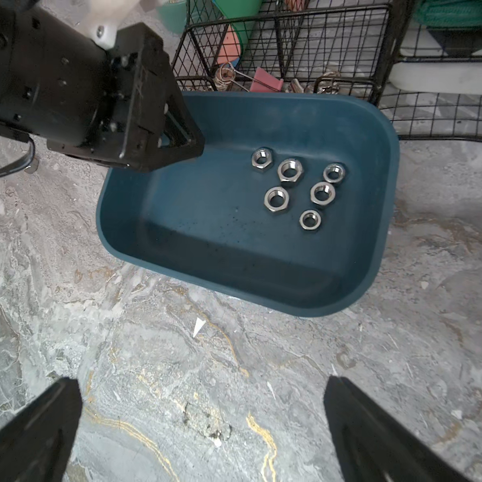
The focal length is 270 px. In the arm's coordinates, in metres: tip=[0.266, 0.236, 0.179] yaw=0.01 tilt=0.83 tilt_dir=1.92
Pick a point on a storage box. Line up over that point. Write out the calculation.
Storage box: pixel (373, 258)
Where the gripper would land: (268, 354)
Error right in the image ≈ 0.081 m
Error up in the image ≈ 0.063 m
Image right, in the arm's axes = (cos(yaw), sin(yaw)) = (cos(0.01), sin(0.01)) = (1.000, 0.010)
Image up, in the arm's axes = (-sin(yaw), cos(yaw)) = (-0.010, 1.000)
Move = error right · image right + error up · image up = 0.081 · (1.000, 0.010) + 0.063 · (-0.010, 1.000) = (0.080, 0.064) m
Target = tip + move = (0.266, 0.236) + (0.080, 0.064) = (0.346, 0.300) m
Distance to move = √(0.080² + 0.064²) = 0.102 m
Lined up to begin with (within 0.02 m)? 0.102 ≥ 0.02, so no
